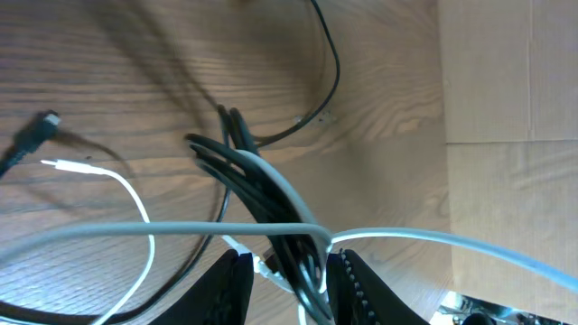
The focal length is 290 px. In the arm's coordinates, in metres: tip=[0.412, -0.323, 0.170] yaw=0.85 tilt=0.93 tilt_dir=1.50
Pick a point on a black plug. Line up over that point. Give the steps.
Black plug: at (39, 130)
Going straight down, the gripper lands at: (117, 214)
Offset right in the image ~ -0.047 m
Offset up in the image ~ 0.056 m
Image right, in the arm's axes = (cos(yaw), sin(yaw)) = (cos(0.85), sin(0.85)) = (0.660, 0.751)
Image up, in the arm's axes = (-sin(yaw), cos(yaw)) = (-0.751, 0.660)
Move = offset right * image right + offset up * image up = -0.047 * (0.660, 0.751) + 0.056 * (-0.751, 0.660) = (-0.073, 0.002) m
Target = tip + move = (0.412, -0.323) + (-0.073, 0.002) = (0.339, -0.321) m
Length of the move = sqrt((-0.073)**2 + 0.002**2) = 0.073 m
Lined up before the move (within 0.02 m)? 0.073 >= 0.02, so no
